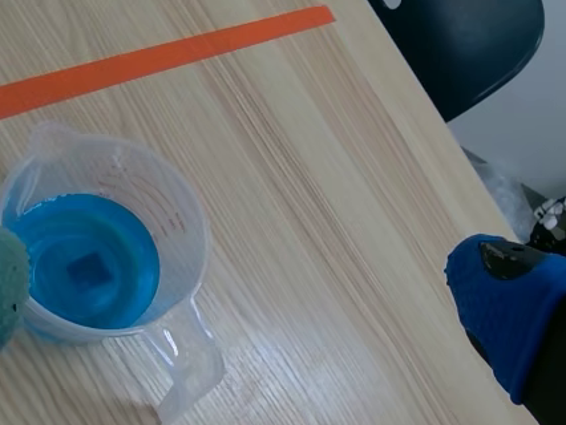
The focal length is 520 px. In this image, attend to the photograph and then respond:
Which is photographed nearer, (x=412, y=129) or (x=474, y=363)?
(x=474, y=363)

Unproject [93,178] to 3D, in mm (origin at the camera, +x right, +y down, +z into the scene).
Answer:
(-92, -16, 253)

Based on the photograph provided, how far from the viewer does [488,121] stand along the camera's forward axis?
4.887 feet

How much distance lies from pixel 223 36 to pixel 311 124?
0.097 meters

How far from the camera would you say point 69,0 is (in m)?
0.354

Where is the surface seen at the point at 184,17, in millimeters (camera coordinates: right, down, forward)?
(-75, -147, 400)

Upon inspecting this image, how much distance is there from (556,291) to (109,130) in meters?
0.302

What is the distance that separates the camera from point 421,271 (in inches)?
17.25

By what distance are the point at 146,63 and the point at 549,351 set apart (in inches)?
13.31

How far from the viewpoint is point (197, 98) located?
0.380m

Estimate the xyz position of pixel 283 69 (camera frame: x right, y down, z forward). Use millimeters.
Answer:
(1, -118, 436)

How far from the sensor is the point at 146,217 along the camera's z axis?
10.93 inches

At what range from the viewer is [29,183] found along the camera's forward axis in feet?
0.734

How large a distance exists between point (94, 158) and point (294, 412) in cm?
20.3

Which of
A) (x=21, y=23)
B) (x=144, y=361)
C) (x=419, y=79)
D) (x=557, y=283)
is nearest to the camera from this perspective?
(x=557, y=283)

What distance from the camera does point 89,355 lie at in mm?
282

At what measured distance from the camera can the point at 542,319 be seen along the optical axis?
8.9 centimetres

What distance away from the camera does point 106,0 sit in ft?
1.214

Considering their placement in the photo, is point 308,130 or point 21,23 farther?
point 308,130

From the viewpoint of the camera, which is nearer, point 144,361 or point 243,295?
point 144,361

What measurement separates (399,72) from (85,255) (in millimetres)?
360

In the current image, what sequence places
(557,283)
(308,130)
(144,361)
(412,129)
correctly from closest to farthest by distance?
(557,283) < (144,361) < (308,130) < (412,129)

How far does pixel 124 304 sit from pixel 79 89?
0.144m
